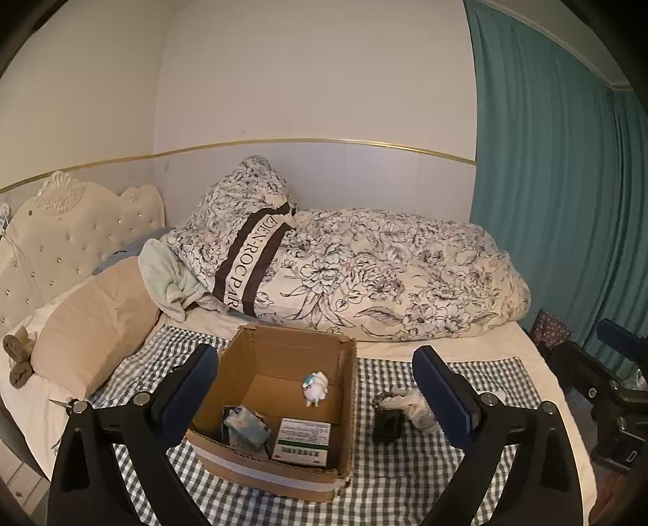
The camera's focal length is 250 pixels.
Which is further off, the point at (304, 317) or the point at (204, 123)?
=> the point at (204, 123)
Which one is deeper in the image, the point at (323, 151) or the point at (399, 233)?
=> the point at (323, 151)
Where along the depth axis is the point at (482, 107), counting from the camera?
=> about 88.8 cm
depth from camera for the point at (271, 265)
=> about 65.8 cm
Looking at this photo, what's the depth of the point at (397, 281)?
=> about 68.0 cm
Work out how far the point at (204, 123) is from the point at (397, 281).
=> about 144.2 cm
